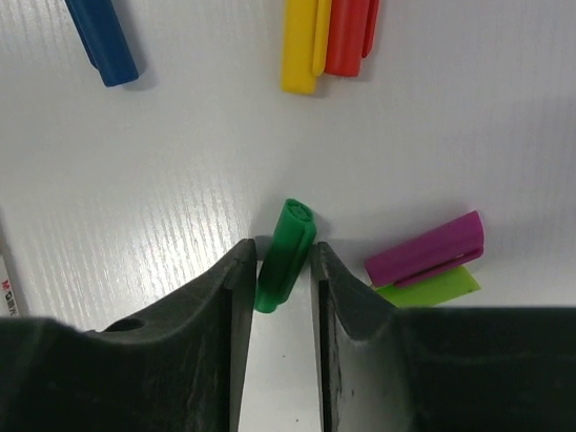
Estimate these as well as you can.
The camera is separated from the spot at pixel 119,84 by 129 millimetres.
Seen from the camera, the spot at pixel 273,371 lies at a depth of 172 millimetres.
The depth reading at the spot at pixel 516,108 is 127 millimetres.
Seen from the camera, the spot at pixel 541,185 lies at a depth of 136 millimetres.
